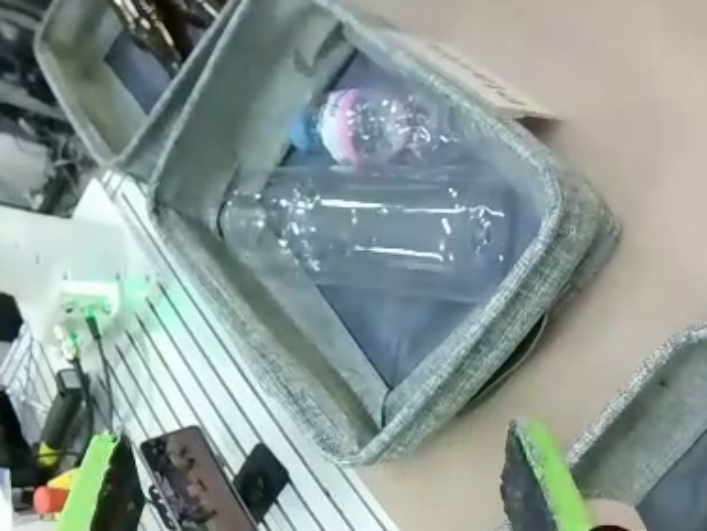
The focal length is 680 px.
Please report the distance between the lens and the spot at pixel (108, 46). around 76.5 centimeters
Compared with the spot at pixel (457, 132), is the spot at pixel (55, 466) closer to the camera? nope
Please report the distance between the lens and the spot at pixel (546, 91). around 43.9 centimeters
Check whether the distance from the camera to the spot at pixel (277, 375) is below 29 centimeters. nope
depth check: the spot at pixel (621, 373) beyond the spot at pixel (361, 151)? nope
